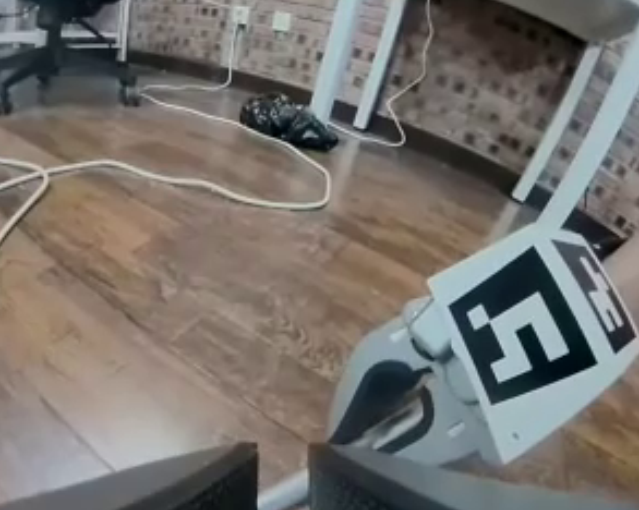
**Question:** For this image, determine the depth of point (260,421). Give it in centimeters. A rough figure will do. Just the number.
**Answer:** 23

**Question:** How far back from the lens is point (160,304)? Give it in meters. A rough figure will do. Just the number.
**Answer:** 0.30

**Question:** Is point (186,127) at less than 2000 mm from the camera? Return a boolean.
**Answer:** true

